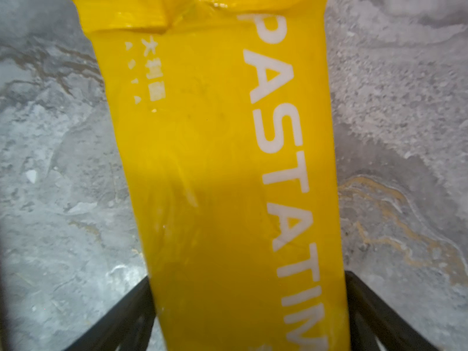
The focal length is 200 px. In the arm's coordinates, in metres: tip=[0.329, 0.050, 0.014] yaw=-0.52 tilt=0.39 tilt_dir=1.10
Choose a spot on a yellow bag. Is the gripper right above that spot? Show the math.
Yellow bag: at (215, 72)
Where the gripper would land: (243, 279)
Offset right in the picture ≈ -0.009 m
Offset up in the picture ≈ 0.084 m
Picture right, in the arm's axes = (cos(yaw), sin(yaw)) = (cos(-0.52), sin(-0.52)) = (0.868, -0.497)
Picture up, in the arm's axes = (-sin(yaw), cos(yaw)) = (0.497, 0.868)
Move = offset right × picture right + offset up × picture up = -0.009 × (0.868, -0.497) + 0.084 × (0.497, 0.868) = (0.034, 0.077) m
New position = tip + move = (0.329, 0.050) + (0.034, 0.077) = (0.363, 0.127) m
Length of the move = √(0.034² + 0.077²) = 0.084 m
Lined up (within 0.02 m)? 0.084 ≥ 0.02, so no
